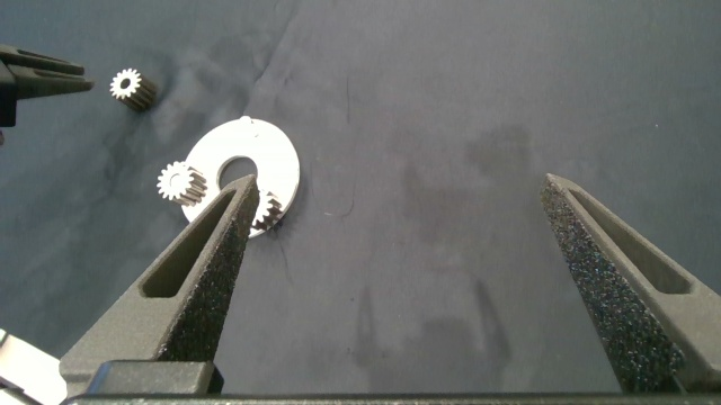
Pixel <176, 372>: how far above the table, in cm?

29.0 cm

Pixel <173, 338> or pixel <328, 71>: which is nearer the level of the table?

Pixel <328, 71>

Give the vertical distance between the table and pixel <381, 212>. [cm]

0.0 cm

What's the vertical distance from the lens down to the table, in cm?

35.2 cm

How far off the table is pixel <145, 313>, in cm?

28.5 cm

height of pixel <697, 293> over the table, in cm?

26.2 cm

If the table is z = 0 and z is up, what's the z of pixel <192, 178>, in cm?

3.1 cm

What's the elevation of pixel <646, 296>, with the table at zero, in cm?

26.4 cm

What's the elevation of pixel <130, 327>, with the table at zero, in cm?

28.7 cm

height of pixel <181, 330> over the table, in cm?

28.3 cm

